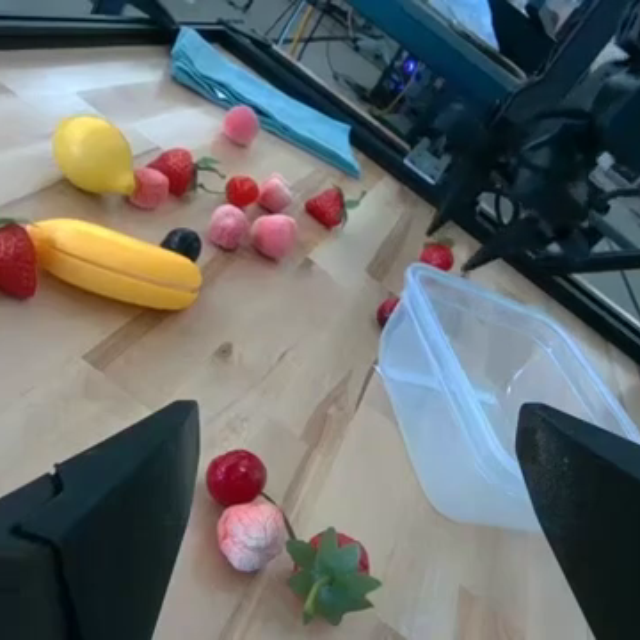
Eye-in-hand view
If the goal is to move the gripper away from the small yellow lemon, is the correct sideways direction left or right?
right

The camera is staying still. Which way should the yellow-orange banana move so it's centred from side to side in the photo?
right

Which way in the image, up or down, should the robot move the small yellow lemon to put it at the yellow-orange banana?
down

